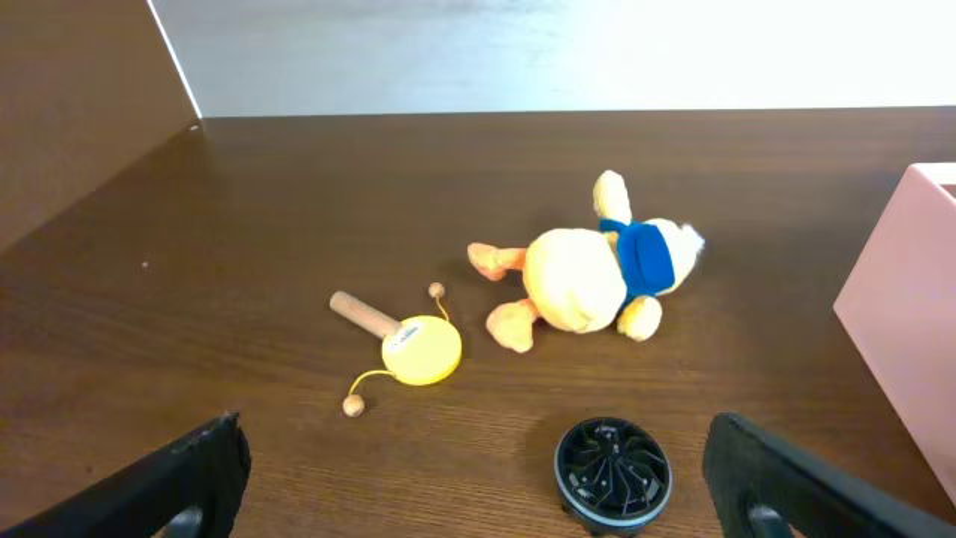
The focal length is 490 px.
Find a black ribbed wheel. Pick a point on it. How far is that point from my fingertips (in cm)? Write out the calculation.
Where the fingertips would meet: pixel (475, 442), depth: about 9.5 cm
Black ribbed wheel: pixel (613, 468), depth: about 21.8 cm
Ahead = object depth - fingertip depth = 21.8 - 9.5 = 12.3 cm
Right of the fingertips: about 6.1 cm
Down from the fingertips: about 5.5 cm
Total distance = sqrt(ahead^2 + right^2 + down^2) = sqrt(12.3^2 + 6.1^2 + 5.5^2) = 14.8 cm
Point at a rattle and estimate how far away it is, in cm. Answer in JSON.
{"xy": [423, 338], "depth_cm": 30.8}
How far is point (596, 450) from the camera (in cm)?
22.6
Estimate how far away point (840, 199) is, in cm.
40.4
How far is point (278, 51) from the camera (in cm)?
61.6
